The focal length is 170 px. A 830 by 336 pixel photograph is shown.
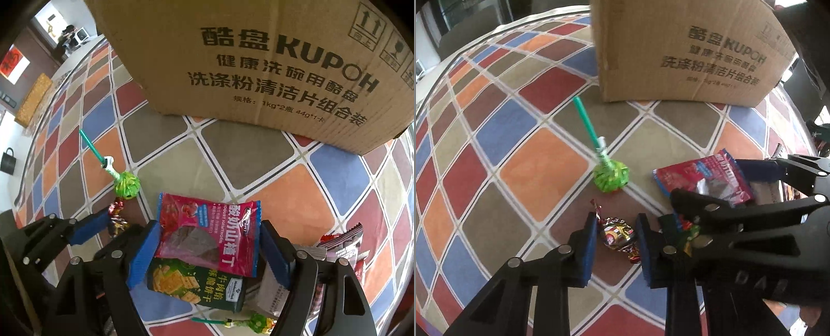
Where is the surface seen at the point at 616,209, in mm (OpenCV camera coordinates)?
(-5, 32, 130)

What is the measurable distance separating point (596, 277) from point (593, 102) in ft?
0.534

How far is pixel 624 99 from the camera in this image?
0.163 meters

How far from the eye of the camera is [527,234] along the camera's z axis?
11.5cm

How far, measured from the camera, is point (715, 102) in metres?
0.183

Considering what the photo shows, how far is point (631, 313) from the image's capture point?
0.098 meters

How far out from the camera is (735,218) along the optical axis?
6.7 centimetres

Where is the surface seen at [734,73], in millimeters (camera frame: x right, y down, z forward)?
(119, -100, 131)

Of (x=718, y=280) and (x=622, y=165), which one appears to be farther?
(x=622, y=165)

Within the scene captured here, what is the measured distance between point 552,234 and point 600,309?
0.238ft

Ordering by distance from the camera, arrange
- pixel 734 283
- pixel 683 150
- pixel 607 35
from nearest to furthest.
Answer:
pixel 734 283
pixel 607 35
pixel 683 150

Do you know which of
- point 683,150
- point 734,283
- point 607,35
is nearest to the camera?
point 734,283

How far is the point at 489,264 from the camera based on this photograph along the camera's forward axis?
9.9 cm

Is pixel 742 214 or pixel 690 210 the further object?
pixel 690 210

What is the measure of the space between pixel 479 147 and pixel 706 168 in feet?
0.757

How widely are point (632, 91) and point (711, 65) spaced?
0.083m

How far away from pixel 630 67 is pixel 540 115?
103 mm

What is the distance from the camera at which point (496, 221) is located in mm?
115

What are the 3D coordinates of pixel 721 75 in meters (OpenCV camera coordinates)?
(0.102, -0.096, 0.137)

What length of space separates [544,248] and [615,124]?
12.6 cm

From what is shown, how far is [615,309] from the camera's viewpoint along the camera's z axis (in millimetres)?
98

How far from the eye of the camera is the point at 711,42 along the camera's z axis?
9.9 cm
